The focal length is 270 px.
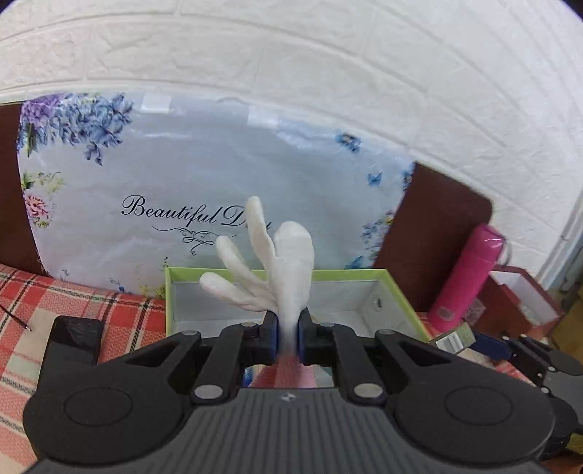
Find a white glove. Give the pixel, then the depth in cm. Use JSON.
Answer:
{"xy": [277, 262], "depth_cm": 14.7}

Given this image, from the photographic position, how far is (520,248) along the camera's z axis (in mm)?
469

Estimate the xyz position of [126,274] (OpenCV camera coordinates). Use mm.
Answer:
(-214, 37, 312)

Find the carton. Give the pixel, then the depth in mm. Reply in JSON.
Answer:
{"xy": [453, 337], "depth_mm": 188}

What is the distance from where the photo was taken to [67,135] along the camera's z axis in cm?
19.8

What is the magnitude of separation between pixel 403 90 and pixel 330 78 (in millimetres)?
91

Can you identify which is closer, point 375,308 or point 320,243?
point 320,243

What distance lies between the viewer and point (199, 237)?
301 mm

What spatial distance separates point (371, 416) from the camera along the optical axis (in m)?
0.05

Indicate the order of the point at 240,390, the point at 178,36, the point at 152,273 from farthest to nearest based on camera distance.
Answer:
the point at 152,273 > the point at 178,36 > the point at 240,390

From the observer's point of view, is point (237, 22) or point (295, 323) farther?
point (237, 22)

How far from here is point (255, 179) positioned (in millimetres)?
272

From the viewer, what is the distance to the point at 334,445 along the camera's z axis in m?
0.04

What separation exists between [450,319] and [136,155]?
51.0cm

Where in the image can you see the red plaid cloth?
[32, 321]

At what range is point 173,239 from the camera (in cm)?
29.7

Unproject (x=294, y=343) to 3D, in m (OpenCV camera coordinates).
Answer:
(0.003, 0.046, 0.122)

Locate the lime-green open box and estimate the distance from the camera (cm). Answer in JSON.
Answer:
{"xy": [364, 274], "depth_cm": 34.7}

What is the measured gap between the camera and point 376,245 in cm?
35.0

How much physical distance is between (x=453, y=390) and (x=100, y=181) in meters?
0.32

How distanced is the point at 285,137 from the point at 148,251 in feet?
0.68
